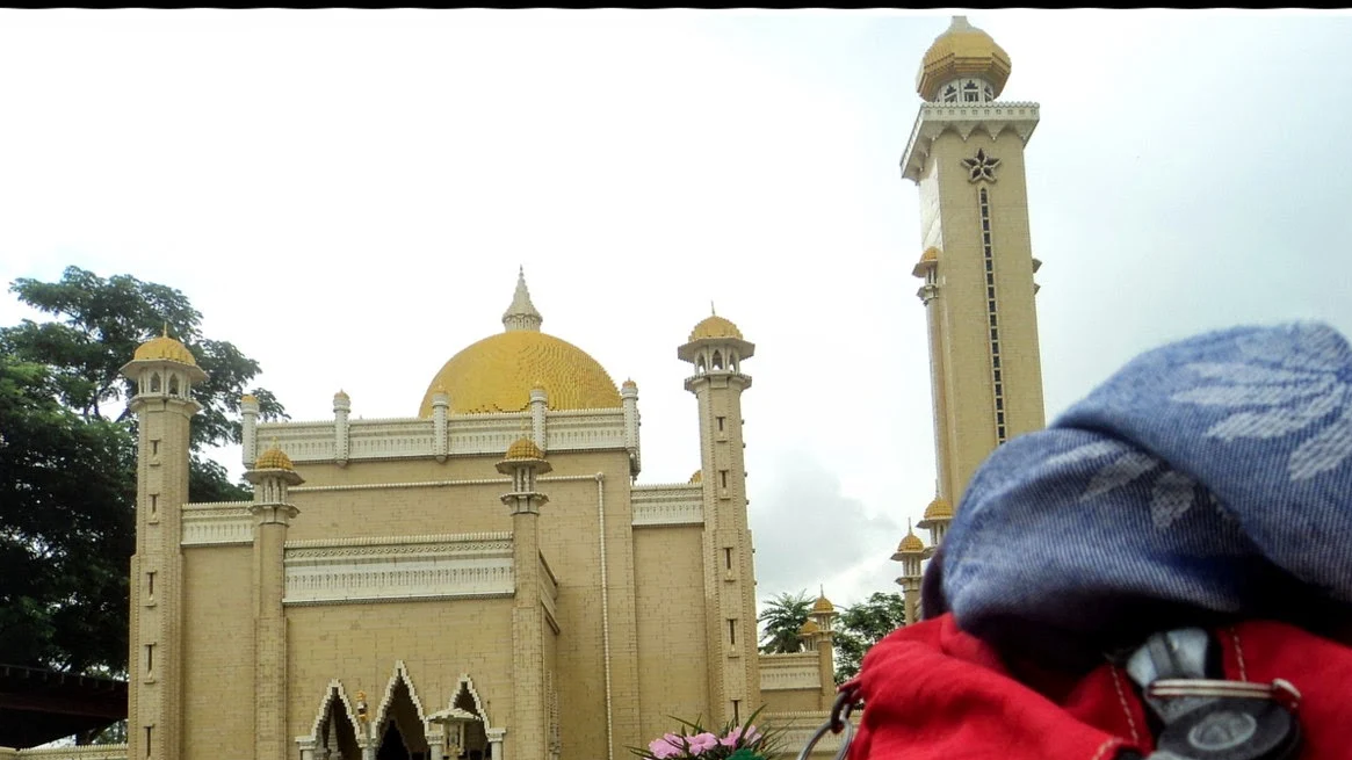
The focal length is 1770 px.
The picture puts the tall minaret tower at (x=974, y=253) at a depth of 4.42 metres.
